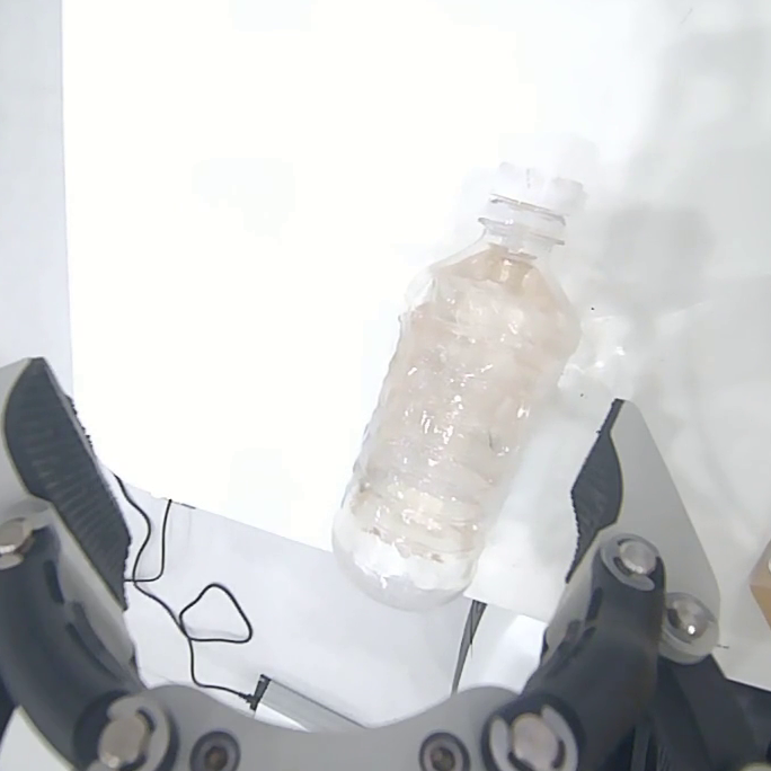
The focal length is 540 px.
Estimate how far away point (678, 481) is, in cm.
23.7
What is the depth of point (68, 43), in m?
0.257
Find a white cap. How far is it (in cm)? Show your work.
Pixel: (526, 186)
Endpoints: (495, 176), (582, 202)
Apparent size = √((582 − 495)² + (202 − 176)²) = 91 px
Real size ≈ 3.6 cm
Distance from the camera = focal length × real size / apparent size = 540 × 3.6 / 91 = 21.4 cm
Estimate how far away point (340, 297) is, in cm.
25.7
